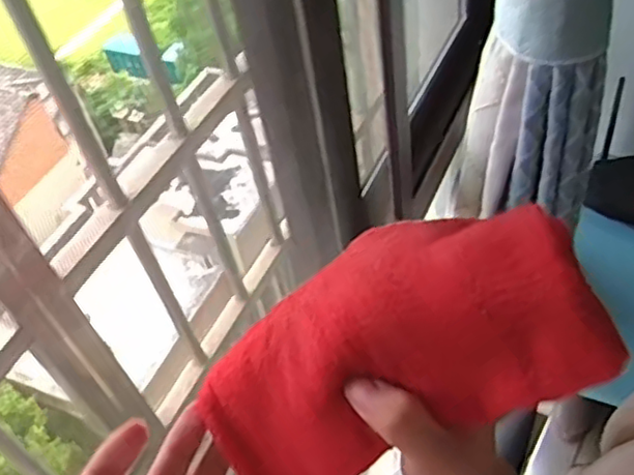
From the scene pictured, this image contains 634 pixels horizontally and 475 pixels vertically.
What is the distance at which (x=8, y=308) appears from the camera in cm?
57.0

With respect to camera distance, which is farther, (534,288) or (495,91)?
(495,91)

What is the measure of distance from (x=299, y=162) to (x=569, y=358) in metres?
0.394

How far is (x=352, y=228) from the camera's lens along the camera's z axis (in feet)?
2.151

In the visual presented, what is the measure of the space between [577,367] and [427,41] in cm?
103.2

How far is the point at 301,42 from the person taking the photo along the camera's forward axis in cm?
51.0

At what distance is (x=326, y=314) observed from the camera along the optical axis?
0.883 ft

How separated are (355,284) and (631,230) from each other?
3.151 feet

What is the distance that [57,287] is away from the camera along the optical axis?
60.6 cm

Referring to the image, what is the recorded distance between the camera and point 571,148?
77.2 centimetres

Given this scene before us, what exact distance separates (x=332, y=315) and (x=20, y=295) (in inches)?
15.92

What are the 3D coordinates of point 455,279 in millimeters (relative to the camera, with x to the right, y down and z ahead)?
(51, 16, 238)

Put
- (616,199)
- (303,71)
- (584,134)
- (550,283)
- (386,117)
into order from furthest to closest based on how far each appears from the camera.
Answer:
(616,199)
(584,134)
(386,117)
(303,71)
(550,283)

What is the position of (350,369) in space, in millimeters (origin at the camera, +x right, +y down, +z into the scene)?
(14, 54, 264)

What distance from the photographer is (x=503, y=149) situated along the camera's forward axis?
2.610 ft

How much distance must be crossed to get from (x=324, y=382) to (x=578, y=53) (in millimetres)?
575

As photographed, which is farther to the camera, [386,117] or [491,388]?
[386,117]

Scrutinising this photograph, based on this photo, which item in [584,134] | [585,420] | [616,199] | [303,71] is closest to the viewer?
[303,71]

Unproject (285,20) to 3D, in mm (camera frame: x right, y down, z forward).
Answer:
(-21, -156, 493)

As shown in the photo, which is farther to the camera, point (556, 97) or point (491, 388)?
point (556, 97)

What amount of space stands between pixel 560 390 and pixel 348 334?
0.275 ft

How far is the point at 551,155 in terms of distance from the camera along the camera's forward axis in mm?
776

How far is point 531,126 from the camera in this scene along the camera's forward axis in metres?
0.759
